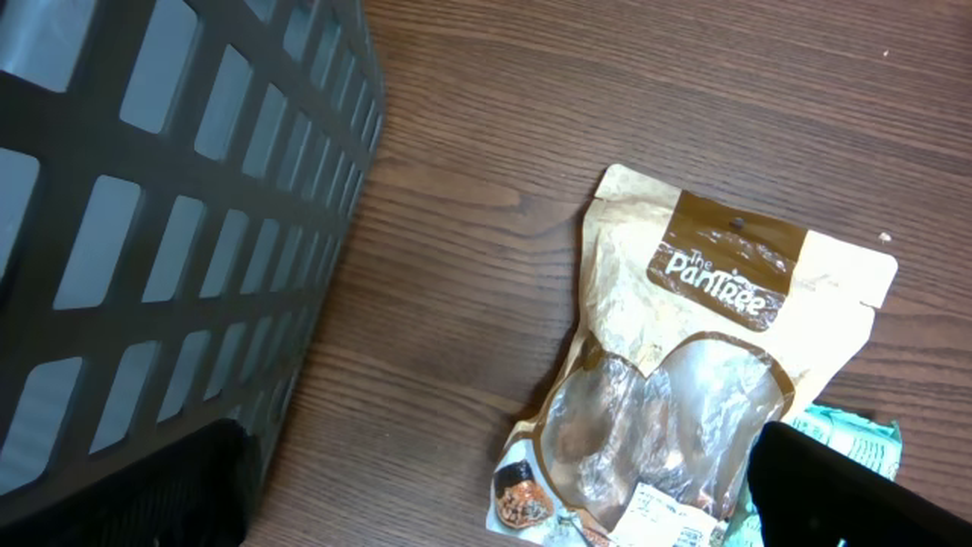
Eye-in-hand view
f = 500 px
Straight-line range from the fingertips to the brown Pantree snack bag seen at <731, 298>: 21.2 cm.
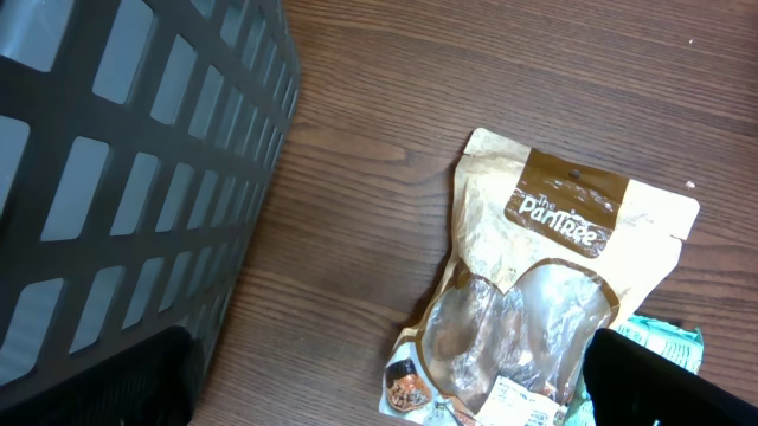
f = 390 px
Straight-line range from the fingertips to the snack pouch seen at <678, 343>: 27.1 cm.
